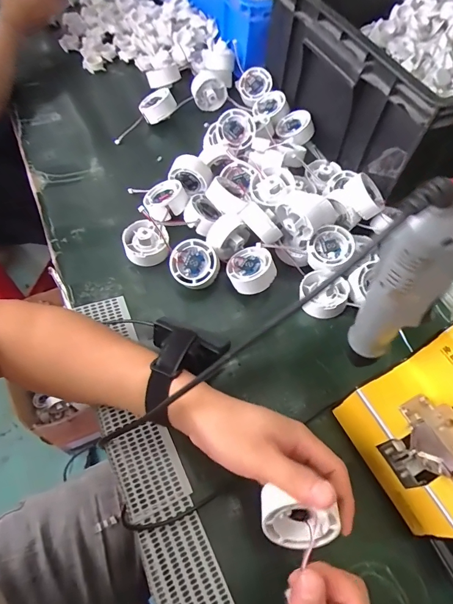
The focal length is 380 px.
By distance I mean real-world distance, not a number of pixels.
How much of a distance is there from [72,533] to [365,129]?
630 millimetres

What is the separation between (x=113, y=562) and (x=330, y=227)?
1.507 ft

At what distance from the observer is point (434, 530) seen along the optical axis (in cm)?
30.2

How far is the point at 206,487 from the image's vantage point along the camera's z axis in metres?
0.339

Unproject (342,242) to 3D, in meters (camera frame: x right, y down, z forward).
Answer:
(0.136, -0.070, 0.442)

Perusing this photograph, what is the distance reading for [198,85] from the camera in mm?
622

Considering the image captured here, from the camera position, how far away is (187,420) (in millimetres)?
302

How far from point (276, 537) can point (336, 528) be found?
0.044 metres

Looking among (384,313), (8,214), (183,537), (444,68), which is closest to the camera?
(384,313)

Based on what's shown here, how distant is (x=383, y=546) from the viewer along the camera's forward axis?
32.7 cm

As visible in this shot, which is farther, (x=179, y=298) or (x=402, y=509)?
(x=179, y=298)

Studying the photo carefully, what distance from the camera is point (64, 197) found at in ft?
1.690

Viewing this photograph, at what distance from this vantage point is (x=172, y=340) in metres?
0.334

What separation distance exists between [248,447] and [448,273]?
17.2 centimetres

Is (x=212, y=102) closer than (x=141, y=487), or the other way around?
(x=141, y=487)

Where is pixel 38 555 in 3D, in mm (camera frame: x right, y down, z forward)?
(-211, 284, 422)

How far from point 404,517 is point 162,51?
0.779 m

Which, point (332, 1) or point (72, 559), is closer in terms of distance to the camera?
point (72, 559)

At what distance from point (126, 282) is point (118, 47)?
1.725 feet

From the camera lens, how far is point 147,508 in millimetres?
326

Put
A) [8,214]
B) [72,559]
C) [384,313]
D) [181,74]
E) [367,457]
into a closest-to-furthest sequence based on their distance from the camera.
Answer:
[384,313] < [367,457] < [72,559] < [181,74] < [8,214]

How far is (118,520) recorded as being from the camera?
435 millimetres

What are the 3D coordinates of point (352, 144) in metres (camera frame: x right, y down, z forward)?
(0.180, -0.226, 0.539)
